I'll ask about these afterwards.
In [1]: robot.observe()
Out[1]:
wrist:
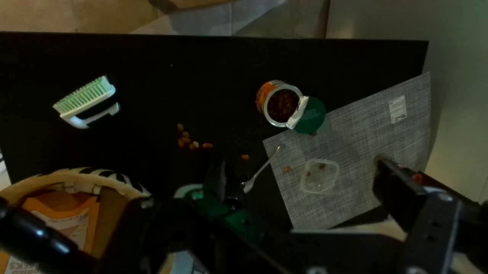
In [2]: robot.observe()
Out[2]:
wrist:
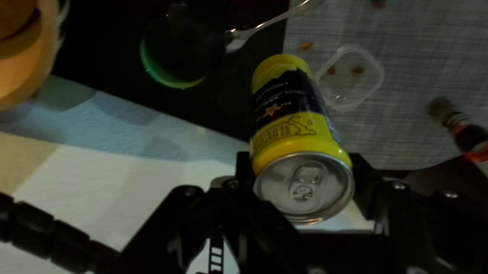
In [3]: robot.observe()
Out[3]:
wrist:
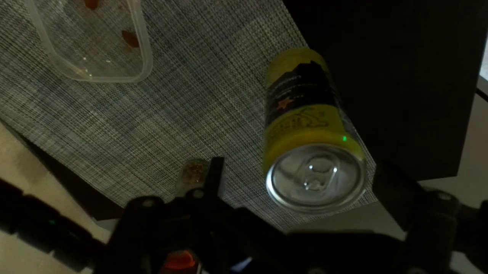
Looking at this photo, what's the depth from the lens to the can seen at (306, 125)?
0.165 meters
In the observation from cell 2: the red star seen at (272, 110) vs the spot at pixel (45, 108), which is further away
The spot at pixel (45, 108)
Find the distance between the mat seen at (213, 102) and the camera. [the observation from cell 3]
0.296 meters
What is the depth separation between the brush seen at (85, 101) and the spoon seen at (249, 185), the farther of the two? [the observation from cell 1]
0.176 meters
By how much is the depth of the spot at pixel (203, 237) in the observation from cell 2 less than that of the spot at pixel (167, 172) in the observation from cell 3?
0.248 meters
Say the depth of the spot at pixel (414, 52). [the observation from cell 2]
0.423 meters
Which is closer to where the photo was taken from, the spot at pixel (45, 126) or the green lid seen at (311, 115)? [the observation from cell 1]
The spot at pixel (45, 126)
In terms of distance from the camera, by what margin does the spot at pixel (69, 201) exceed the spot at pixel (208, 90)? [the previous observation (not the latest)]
0.139 meters
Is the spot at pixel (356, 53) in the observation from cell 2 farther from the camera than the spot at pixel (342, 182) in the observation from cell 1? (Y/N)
N
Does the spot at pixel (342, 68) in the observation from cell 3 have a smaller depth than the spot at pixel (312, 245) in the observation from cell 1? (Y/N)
N
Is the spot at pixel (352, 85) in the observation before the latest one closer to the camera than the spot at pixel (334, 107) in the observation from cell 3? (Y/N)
N
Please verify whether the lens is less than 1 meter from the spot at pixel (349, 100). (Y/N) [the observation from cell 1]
Y
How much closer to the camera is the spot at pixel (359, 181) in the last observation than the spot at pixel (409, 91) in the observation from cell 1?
0.509 meters
